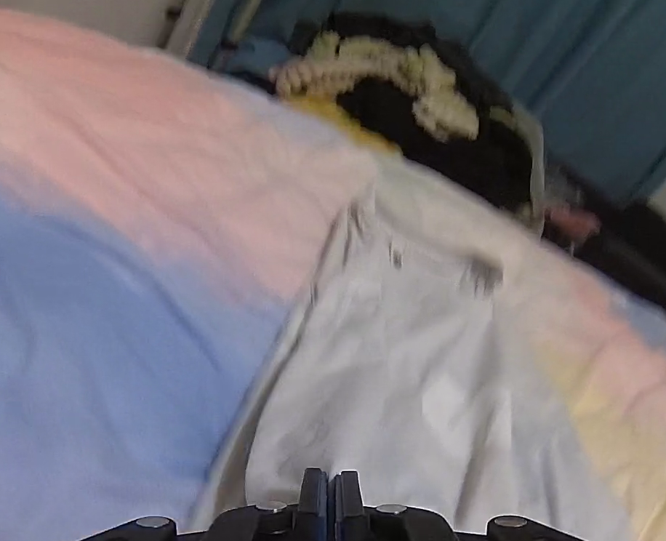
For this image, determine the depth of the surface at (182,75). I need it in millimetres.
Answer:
531 millimetres
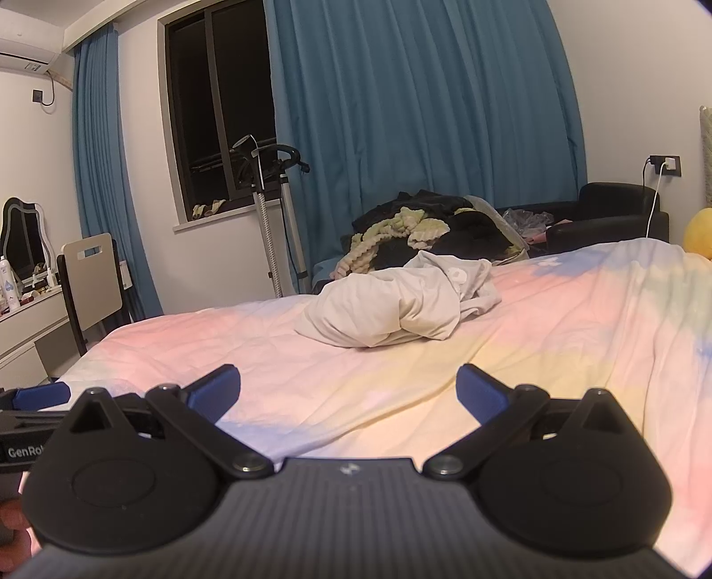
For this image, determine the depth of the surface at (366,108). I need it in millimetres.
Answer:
1479 millimetres
